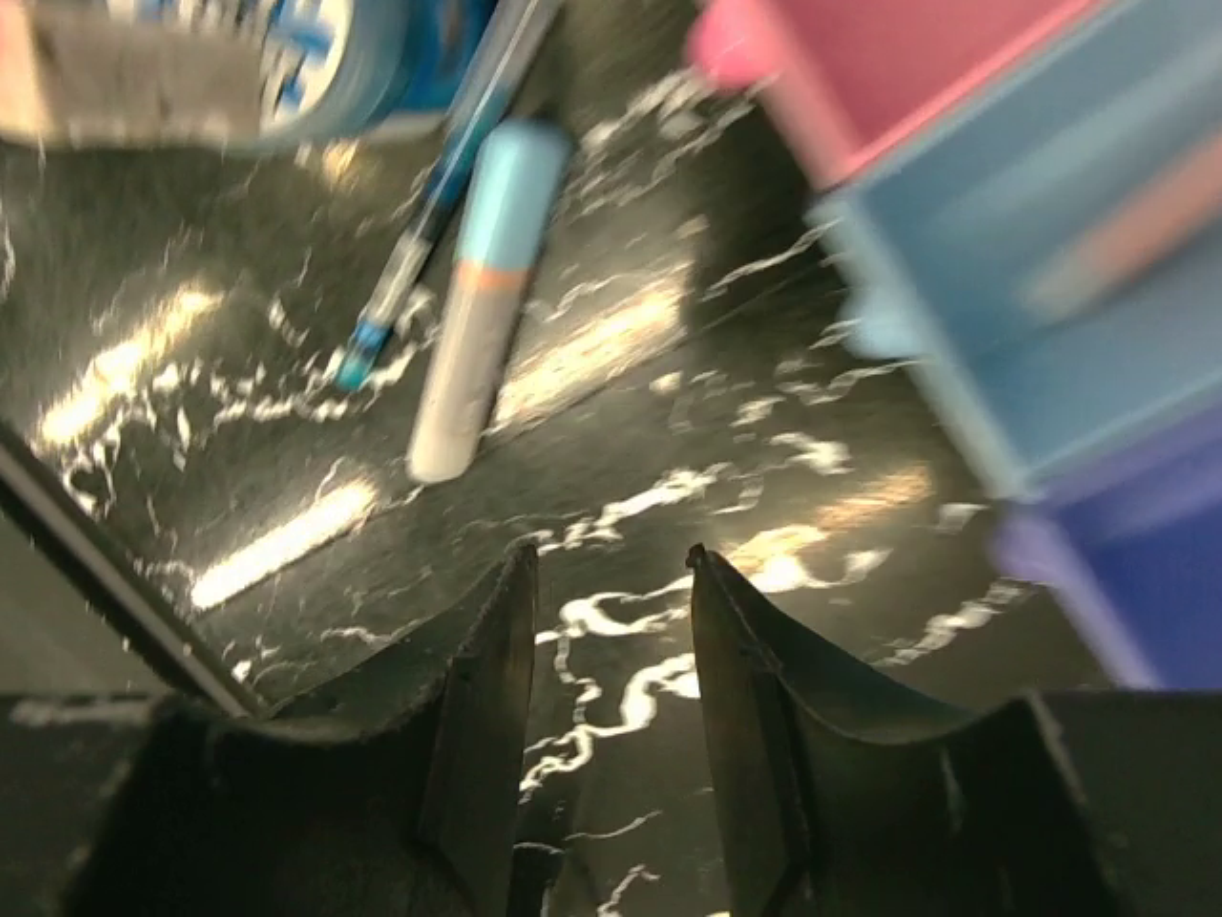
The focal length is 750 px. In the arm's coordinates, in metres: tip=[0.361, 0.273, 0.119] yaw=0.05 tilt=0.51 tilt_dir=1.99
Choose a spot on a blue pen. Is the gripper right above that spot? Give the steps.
Blue pen: at (447, 176)
Going straight down, the gripper lands at: (678, 403)
Error right in the image ≈ -0.070 m
Error up in the image ≈ 0.071 m
Image right, in the arm's axes = (cos(yaw), sin(yaw)) = (cos(0.05), sin(0.05)) = (0.999, 0.050)
Image up, in the arm's axes = (-sin(yaw), cos(yaw)) = (-0.050, 0.999)
Move = error right · image right + error up · image up = -0.070 · (0.999, 0.050) + 0.071 · (-0.050, 0.999) = (-0.073, 0.067) m
Target = tip + move = (0.361, 0.273) + (-0.073, 0.067) = (0.288, 0.340) m
Distance to move = √((-0.073)² + 0.067²) = 0.099 m
Lined up (within 0.02 m)? 0.099 ≥ 0.02, so no
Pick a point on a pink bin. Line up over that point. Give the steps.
Pink bin: at (854, 71)
Going straight down, the gripper lands at: (678, 403)
Error right in the image ≈ 0.045 m
Error up in the image ≈ 0.095 m
Image right, in the arm's axes = (cos(yaw), sin(yaw)) = (cos(0.05), sin(0.05)) = (0.999, 0.050)
Image up, in the arm's axes = (-sin(yaw), cos(yaw)) = (-0.050, 0.999)
Move = error right · image right + error up · image up = 0.045 · (0.999, 0.050) + 0.095 · (-0.050, 0.999) = (0.040, 0.097) m
Target = tip + move = (0.361, 0.273) + (0.040, 0.097) = (0.401, 0.370) m
Distance to move = √(0.040² + 0.097²) = 0.105 m
Already lined up (within 0.02 m)? 0.105 ≥ 0.02, so no
